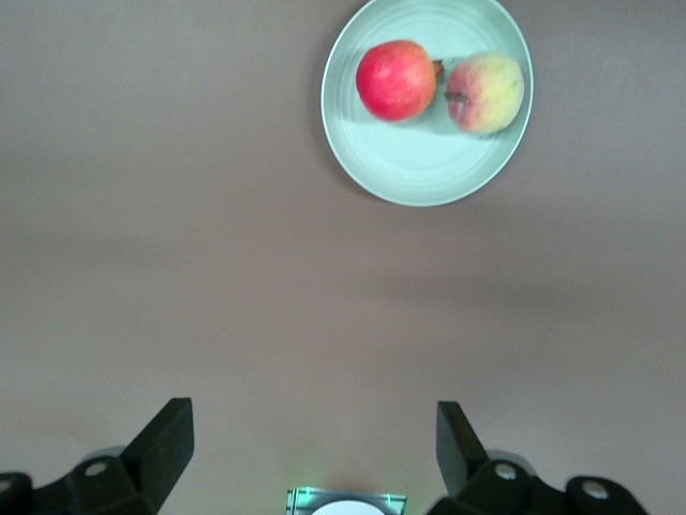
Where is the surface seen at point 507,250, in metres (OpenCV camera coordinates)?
(0.204, -0.011, 0.523)

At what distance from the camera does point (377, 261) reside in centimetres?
52.8

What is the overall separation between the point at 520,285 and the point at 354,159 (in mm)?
273

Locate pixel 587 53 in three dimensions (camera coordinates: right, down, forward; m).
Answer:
(0.262, -0.223, 0.444)

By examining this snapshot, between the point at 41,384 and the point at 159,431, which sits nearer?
the point at 159,431

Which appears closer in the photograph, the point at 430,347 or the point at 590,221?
the point at 590,221

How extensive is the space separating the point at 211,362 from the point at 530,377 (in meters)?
0.45

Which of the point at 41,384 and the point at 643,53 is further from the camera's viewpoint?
the point at 41,384

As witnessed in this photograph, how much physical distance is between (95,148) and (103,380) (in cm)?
32.8

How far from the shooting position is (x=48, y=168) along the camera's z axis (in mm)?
485

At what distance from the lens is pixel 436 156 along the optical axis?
0.48 metres

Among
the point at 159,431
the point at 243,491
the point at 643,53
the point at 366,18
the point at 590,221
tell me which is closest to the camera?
the point at 159,431

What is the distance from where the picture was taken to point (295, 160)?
1.587 feet

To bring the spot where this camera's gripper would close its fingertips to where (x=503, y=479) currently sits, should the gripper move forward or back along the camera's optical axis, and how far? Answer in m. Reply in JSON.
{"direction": "back", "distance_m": 0.063}

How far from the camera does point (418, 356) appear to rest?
22.77 inches

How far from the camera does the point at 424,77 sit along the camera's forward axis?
1.281 feet

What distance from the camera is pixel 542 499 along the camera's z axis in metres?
0.10

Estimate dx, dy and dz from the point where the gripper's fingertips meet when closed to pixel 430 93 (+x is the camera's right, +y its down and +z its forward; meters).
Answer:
(0.093, -0.221, 0.240)

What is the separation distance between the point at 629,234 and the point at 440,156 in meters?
0.27

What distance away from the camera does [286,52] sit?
443 mm

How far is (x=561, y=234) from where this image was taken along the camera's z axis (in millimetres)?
516

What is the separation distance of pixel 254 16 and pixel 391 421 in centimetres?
55.5

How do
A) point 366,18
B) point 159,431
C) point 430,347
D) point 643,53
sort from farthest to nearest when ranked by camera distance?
1. point 430,347
2. point 643,53
3. point 366,18
4. point 159,431

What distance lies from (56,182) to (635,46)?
2.210 feet

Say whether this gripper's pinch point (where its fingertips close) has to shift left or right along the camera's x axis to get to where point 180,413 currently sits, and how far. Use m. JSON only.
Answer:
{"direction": "left", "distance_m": 0.045}

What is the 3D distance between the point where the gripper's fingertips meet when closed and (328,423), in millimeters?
493

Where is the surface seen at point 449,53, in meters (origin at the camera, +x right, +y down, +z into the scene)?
(0.111, -0.220, 0.441)
